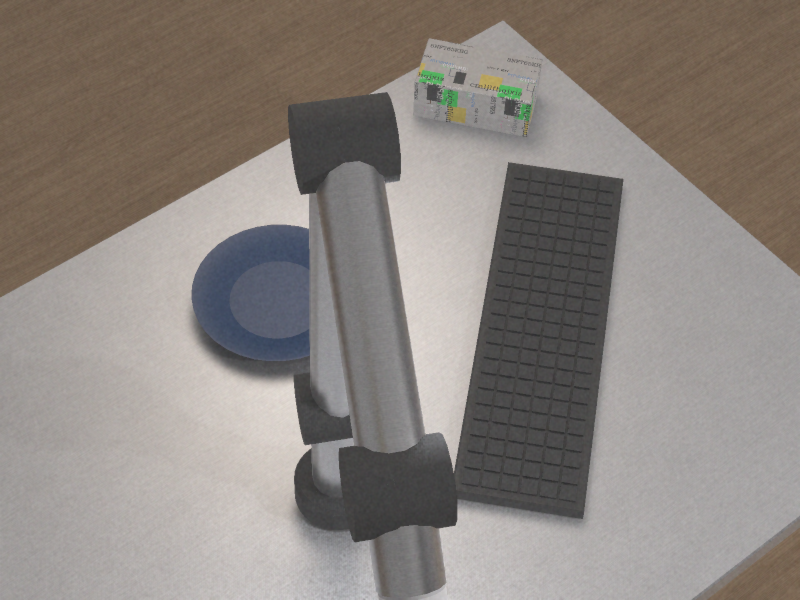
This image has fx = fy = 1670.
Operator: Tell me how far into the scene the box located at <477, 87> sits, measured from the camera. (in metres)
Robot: 1.88
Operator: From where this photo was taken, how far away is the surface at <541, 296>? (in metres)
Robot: 1.76
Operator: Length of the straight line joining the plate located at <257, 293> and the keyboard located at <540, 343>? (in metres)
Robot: 0.30
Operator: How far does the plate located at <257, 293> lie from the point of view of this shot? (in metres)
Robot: 1.77
